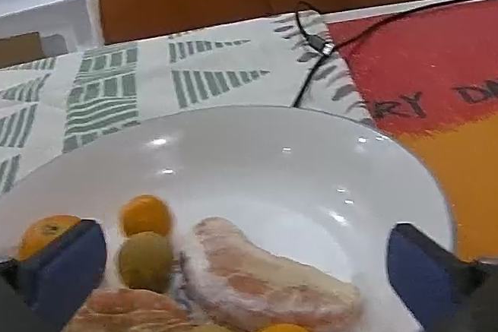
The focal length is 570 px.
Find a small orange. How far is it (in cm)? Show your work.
Location: (144, 211)
Endpoints: (120, 216), (171, 215)
Size in the image = sqrt((171 - 120)**2 + (216 - 215)**2) = 51 px
Physical size ~ 2.4 cm
Distance = focal length * physical size / size in the image = 570 * 2.4 / 51 = 26.8 cm
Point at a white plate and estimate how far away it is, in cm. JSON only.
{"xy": [317, 188], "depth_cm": 26.2}
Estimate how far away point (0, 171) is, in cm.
35.8
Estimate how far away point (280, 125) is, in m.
0.29
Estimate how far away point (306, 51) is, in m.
0.46
